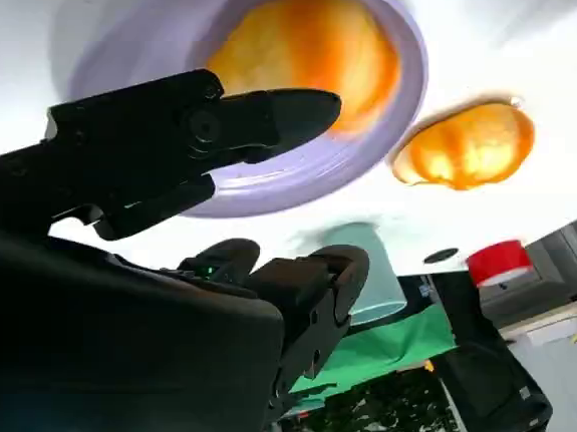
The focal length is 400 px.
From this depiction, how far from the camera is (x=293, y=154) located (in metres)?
0.282

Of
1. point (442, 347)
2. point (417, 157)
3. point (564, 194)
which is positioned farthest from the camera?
point (442, 347)

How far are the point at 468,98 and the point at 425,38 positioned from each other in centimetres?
8.0

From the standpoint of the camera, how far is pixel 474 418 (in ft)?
4.092

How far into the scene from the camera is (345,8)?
18.0 cm

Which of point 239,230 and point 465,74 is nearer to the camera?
point 465,74

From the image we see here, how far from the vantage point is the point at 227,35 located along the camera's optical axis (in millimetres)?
189

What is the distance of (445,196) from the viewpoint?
430mm

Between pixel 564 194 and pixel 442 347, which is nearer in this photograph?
pixel 564 194

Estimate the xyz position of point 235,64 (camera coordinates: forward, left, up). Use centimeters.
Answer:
(19.0, 2.5, 7.3)

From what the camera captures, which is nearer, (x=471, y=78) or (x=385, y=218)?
(x=471, y=78)

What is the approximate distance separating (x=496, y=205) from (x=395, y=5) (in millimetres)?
393

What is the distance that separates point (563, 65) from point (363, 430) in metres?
4.651

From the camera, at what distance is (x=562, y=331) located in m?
1.871

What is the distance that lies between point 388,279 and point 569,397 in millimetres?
2130

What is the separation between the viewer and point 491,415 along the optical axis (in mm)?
1220

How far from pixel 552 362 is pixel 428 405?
8.370 feet

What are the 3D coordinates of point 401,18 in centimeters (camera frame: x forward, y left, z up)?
(18.2, -5.2, 9.2)

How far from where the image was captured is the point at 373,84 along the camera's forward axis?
0.212 m

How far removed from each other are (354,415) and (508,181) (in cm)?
440.5

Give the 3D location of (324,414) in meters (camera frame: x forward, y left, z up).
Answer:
(4.274, -0.397, -2.190)

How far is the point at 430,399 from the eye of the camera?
417.5 cm

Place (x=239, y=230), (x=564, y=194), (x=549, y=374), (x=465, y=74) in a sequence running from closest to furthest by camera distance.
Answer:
1. (x=465, y=74)
2. (x=239, y=230)
3. (x=564, y=194)
4. (x=549, y=374)
